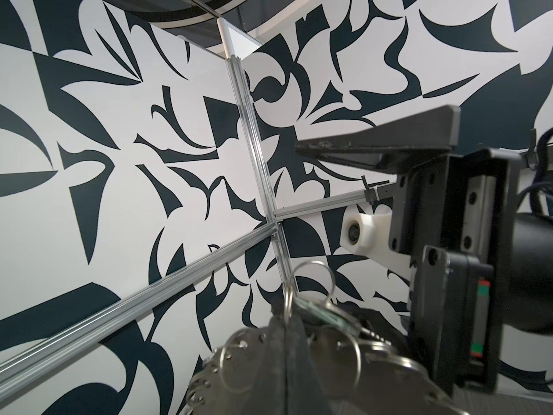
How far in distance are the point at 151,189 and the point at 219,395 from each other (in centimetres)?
44.2

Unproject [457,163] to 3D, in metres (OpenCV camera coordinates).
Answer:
(0.095, -0.022, 0.118)

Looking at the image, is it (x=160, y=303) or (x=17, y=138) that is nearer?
(x=17, y=138)

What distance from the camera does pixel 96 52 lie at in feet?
1.377

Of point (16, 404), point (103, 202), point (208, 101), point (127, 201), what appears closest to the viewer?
point (16, 404)

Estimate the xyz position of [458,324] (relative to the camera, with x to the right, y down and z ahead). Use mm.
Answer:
(76, 46, 96)

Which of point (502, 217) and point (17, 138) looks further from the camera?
point (17, 138)

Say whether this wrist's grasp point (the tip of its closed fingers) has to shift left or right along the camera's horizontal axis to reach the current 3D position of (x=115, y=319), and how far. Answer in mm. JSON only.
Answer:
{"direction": "left", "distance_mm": 249}

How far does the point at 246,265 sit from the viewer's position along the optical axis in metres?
0.664

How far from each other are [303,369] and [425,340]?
0.072m

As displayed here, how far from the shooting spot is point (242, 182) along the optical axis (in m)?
0.699

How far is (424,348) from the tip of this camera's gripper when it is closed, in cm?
6.8

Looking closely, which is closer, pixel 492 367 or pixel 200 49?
pixel 492 367

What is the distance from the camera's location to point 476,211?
104 mm

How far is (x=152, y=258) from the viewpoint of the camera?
1.487ft

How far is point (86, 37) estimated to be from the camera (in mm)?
410

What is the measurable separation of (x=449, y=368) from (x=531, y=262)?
0.056m

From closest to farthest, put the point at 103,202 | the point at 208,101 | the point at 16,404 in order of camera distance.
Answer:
1. the point at 16,404
2. the point at 103,202
3. the point at 208,101

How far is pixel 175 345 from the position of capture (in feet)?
1.537

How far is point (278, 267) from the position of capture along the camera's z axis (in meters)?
0.792

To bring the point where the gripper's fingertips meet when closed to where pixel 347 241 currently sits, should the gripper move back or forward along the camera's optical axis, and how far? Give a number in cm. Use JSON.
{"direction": "forward", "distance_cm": 12.6}

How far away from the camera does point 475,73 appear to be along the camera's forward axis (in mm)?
463

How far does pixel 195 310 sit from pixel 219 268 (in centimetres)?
10.4

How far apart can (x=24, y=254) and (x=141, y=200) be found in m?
0.168

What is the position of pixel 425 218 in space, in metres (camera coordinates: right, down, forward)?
(0.086, 0.006, 0.132)

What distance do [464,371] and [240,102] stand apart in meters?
0.775

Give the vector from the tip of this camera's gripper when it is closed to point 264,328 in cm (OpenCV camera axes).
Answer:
(-0.8, 0.8, 2.0)
